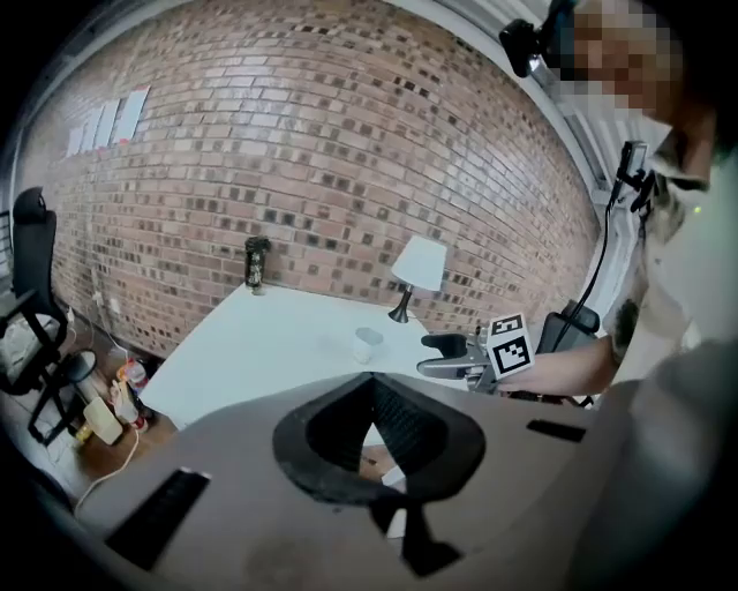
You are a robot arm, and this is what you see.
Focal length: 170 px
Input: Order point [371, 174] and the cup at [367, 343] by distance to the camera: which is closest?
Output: The cup at [367, 343] sits closer.
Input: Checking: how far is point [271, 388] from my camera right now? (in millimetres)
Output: Roughly 303 millimetres from the viewpoint.
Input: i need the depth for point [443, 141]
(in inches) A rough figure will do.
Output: It's about 24 inches away.
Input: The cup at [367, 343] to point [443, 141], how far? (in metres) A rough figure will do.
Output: 0.89 metres or so.
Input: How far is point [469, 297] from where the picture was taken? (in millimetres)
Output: 992 millimetres, roughly.
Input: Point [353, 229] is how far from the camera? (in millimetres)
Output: That's 693 millimetres.
